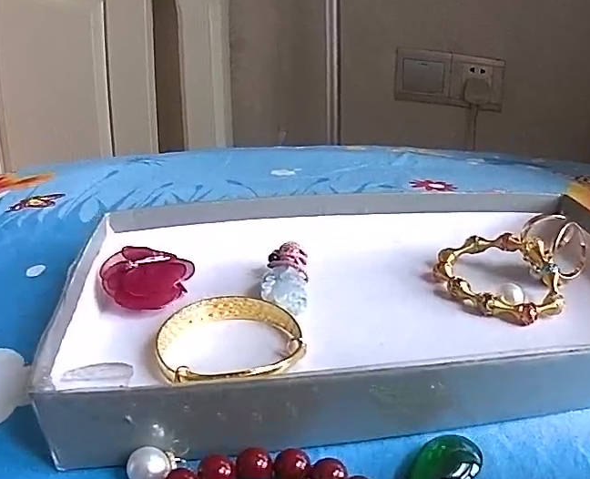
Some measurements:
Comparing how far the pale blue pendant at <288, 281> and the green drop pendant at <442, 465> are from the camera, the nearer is the green drop pendant.
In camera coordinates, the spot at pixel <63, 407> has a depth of 153 mm.
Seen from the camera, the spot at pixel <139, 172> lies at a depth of 486 mm.
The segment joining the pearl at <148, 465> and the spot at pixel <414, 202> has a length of 231 mm.
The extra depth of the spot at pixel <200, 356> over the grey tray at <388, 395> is 53 mm.
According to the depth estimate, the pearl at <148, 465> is 154 mm from the camera.
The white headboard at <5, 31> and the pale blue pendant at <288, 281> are 891 mm apart.
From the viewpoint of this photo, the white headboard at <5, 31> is 868 mm away.
